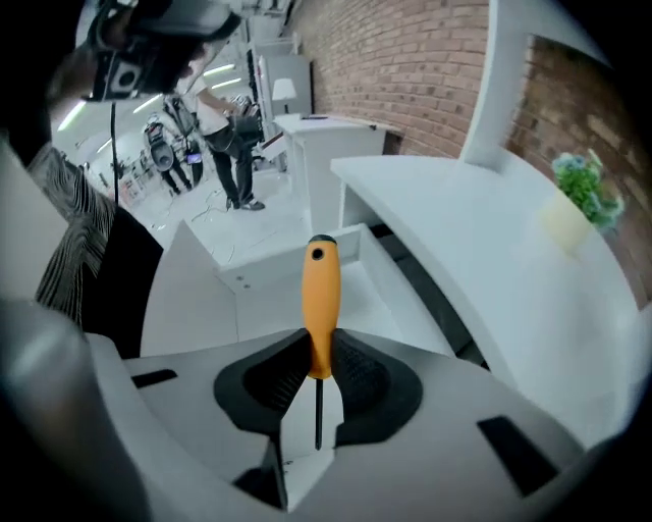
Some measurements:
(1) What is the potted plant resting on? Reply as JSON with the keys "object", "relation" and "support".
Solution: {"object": "potted plant", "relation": "on", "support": "white table"}
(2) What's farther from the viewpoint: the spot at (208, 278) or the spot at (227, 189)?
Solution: the spot at (227, 189)
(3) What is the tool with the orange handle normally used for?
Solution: Turning screws
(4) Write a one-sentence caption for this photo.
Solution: A gripper holds an orange-handled tool above an open white drawer in a bright room with a brick wall.
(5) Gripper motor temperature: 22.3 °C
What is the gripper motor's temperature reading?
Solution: 22.3 °C
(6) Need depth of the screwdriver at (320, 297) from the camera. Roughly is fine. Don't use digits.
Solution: one hundred six millimetres
